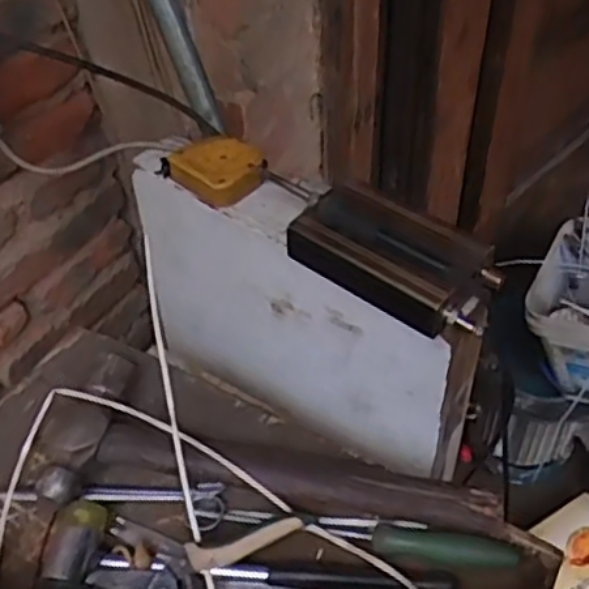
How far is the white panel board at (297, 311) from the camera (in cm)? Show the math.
Edge pixels: (137, 209), (473, 379)
Actual span ≈ 36.5 cm
Apparent span = √((473 - 137)² + (379 - 209)²) = 377 px
Focal length ≈ 760 px
Depth = focal length · actual span / apparent span = 760 · 36.5 / 377 = 73.6 cm
